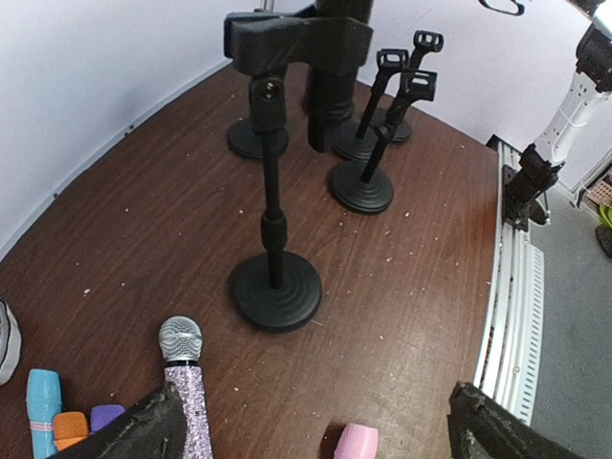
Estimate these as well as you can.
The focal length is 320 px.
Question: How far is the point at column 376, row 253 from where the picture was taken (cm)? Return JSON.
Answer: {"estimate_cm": 47.5}

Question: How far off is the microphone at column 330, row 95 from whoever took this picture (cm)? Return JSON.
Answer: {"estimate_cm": 19.0}

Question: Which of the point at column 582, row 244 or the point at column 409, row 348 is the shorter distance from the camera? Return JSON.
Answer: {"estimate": "point at column 409, row 348"}

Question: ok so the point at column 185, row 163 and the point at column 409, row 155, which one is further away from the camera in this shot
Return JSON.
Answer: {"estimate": "point at column 409, row 155"}

